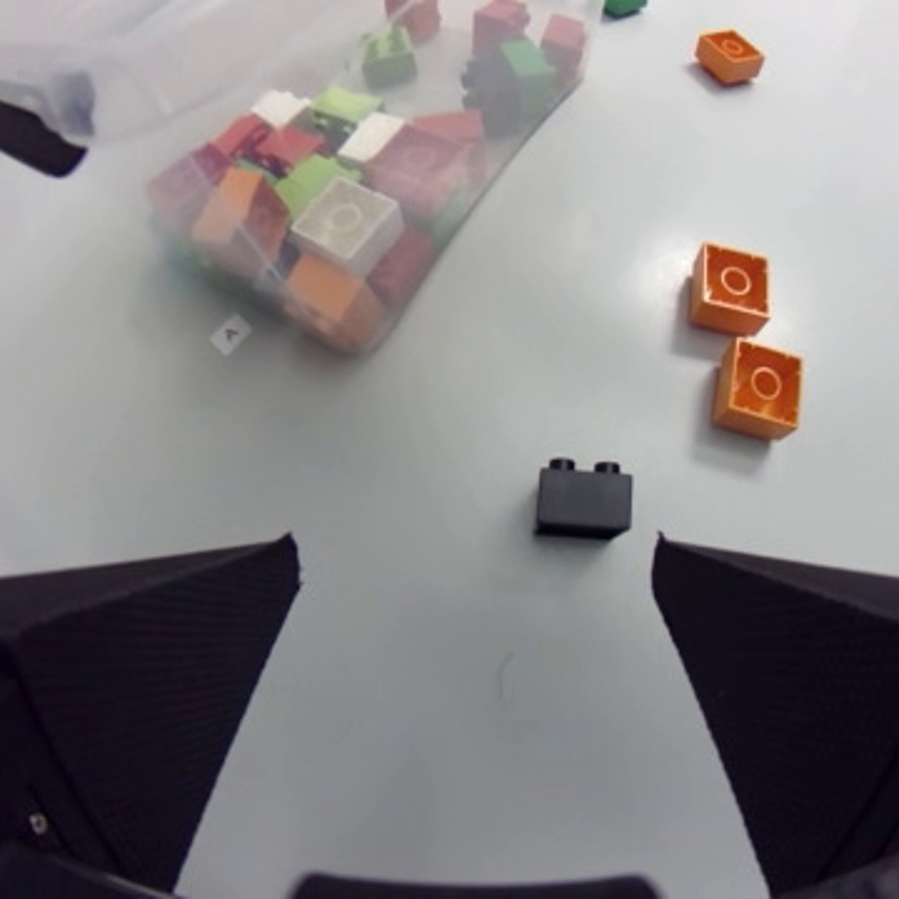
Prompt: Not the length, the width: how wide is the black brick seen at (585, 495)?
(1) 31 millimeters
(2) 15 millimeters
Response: 1

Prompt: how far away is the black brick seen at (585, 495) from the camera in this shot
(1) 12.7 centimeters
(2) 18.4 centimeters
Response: 2

